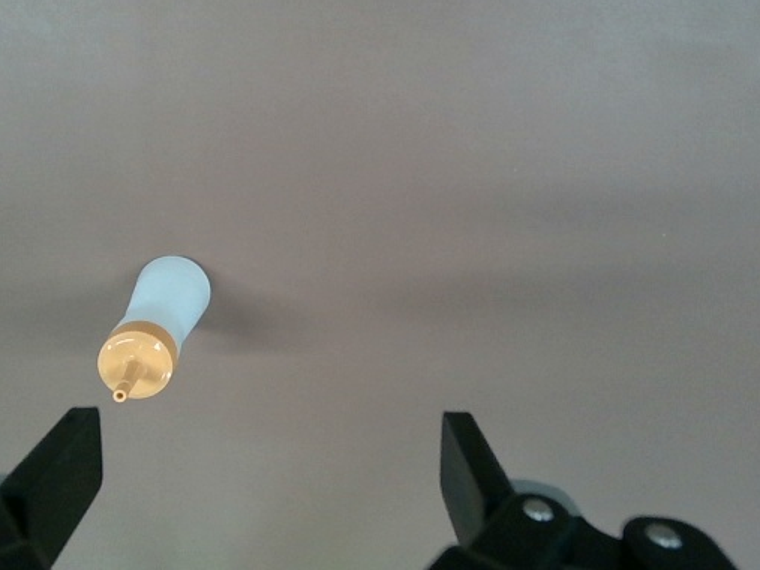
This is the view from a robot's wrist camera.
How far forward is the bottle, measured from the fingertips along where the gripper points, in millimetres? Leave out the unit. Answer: 323
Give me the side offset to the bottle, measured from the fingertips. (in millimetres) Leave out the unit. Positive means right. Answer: -106
